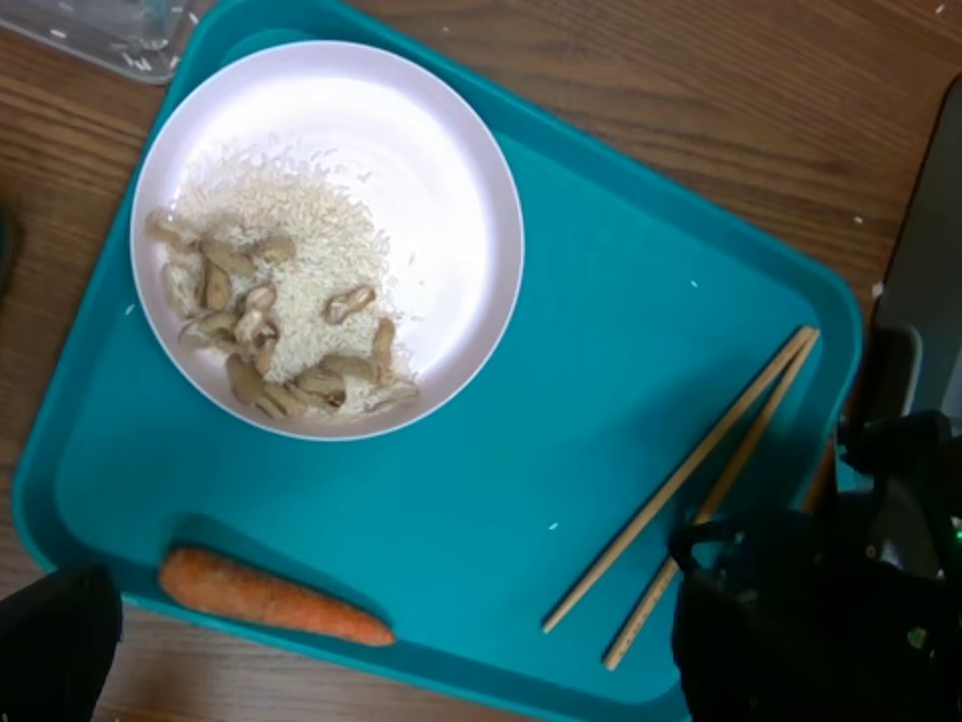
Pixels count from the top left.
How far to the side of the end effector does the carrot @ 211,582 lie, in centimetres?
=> 8.8 centimetres left, approximately.
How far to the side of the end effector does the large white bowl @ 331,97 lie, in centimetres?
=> 3.2 centimetres left, approximately.
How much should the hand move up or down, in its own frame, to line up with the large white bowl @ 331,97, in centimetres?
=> You'd move 5.0 centimetres up.
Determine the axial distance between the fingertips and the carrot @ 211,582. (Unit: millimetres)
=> 158 millimetres or so.
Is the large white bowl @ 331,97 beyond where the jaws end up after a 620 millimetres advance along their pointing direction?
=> no
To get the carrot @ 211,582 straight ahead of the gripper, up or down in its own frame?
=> The gripper should go down.
